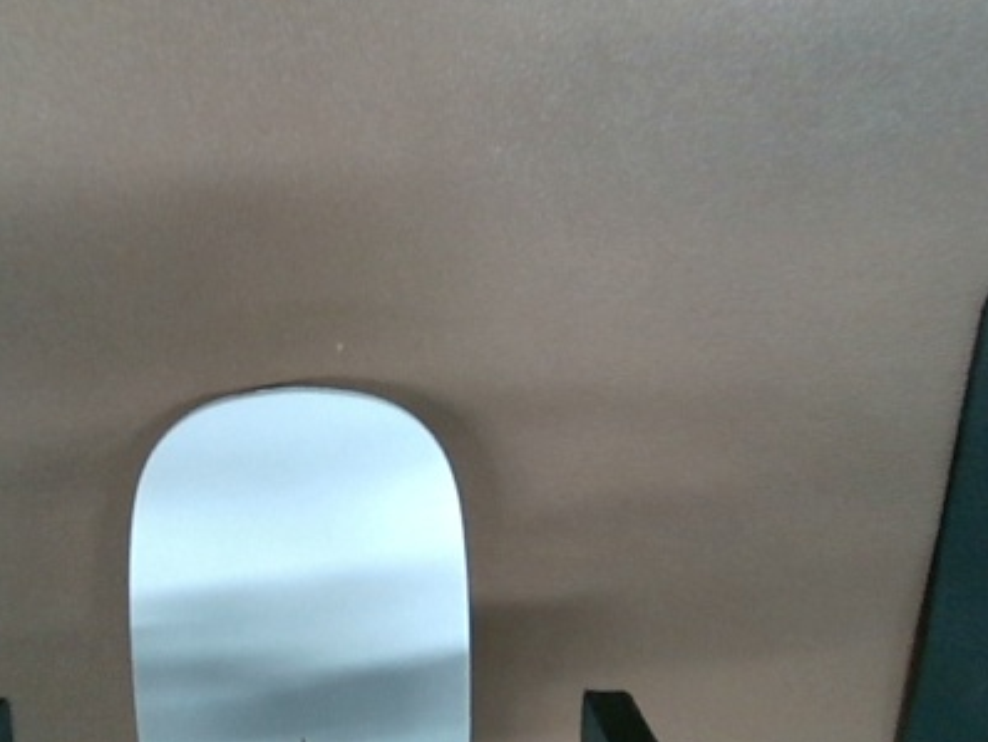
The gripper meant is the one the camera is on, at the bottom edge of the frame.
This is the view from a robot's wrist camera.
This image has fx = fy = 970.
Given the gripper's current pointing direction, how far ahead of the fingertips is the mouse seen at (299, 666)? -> 0.6 centimeters
